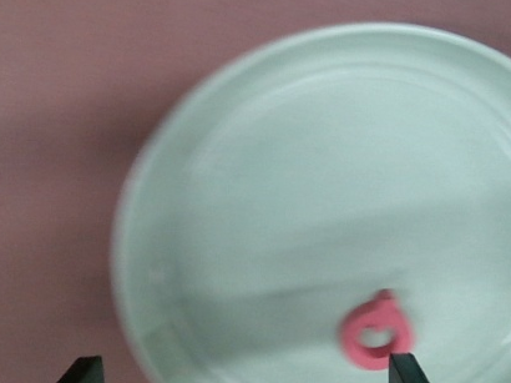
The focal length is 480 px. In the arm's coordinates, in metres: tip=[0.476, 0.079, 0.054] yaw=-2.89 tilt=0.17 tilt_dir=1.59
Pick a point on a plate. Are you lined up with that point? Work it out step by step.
Plate: pixel (357, 160)
Going straight down, the gripper lands at: (257, 285)
Gap right in the image: about 0.043 m
Gap up in the image: about 0.057 m
Image right, in the arm's axes = (cos(yaw), sin(yaw)) = (cos(-2.89), sin(-2.89)) = (-0.969, -0.249)
Image up, in the arm's axes = (-sin(yaw), cos(yaw)) = (0.249, -0.969)
Move = gap right * image right + gap up * image up = 0.043 * (-0.969, -0.249) + 0.057 * (0.249, -0.969) = (-0.027, -0.066) m
Goal = tip + move = (0.476, 0.079) + (-0.027, -0.066) = (0.449, 0.013) m
Length of the move = sqrt((-0.027)^2 + (-0.066)^2) = 0.071 m
Lined up (within 0.02 m)? 0.071 >= 0.02, so no
